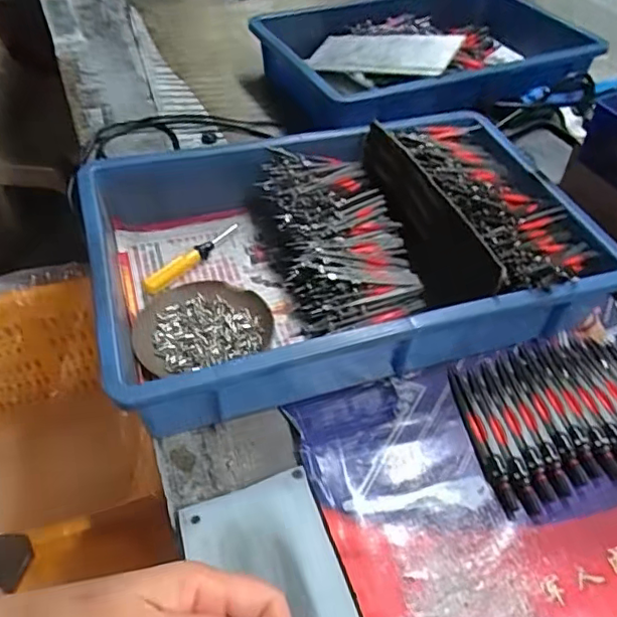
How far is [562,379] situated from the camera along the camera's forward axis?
481 millimetres

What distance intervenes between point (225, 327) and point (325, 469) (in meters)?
0.157

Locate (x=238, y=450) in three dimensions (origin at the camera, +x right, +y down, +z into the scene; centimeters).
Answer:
(-5.3, 10.7, 43.1)

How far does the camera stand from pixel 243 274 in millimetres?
566

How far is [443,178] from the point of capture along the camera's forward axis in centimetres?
54.5

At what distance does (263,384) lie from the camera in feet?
1.355

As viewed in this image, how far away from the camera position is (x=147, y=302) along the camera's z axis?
52.7 centimetres

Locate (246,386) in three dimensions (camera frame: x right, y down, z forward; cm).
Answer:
(-4.4, 5.5, 40.2)

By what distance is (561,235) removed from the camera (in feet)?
1.737

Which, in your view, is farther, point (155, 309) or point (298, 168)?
point (298, 168)

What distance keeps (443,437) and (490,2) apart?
82.4 centimetres

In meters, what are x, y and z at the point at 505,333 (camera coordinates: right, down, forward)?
(0.170, 0.022, 0.484)

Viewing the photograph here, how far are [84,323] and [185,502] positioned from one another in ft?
1.516

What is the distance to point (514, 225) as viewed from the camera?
1.629ft

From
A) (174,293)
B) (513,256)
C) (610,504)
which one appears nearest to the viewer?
(610,504)

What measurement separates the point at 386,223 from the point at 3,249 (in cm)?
127.1

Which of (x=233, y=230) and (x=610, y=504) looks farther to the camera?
(x=233, y=230)

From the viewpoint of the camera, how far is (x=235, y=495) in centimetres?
40.0

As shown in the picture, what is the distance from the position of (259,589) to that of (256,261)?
35.9cm

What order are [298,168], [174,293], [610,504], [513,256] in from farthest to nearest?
[298,168] > [174,293] > [513,256] > [610,504]

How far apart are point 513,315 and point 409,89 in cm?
38.9

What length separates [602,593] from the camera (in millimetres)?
364

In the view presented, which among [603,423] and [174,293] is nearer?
[603,423]
